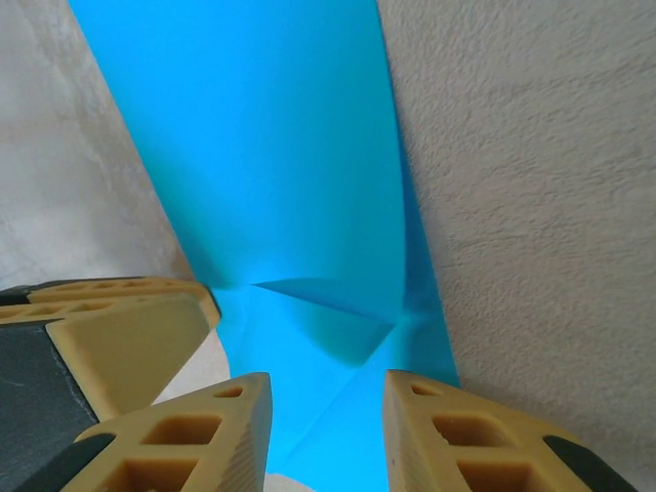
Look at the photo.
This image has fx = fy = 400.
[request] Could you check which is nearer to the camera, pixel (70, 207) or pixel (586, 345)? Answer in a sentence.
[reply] Pixel (586, 345) is nearer the lens.
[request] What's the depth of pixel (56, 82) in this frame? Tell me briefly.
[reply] About 0.158m.
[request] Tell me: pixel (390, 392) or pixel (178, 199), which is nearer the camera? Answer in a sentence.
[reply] It looks like pixel (390, 392) is nearer.
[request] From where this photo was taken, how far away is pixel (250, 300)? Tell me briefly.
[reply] Somewhere near 0.130m.
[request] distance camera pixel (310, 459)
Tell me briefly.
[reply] Maybe 0.150m.
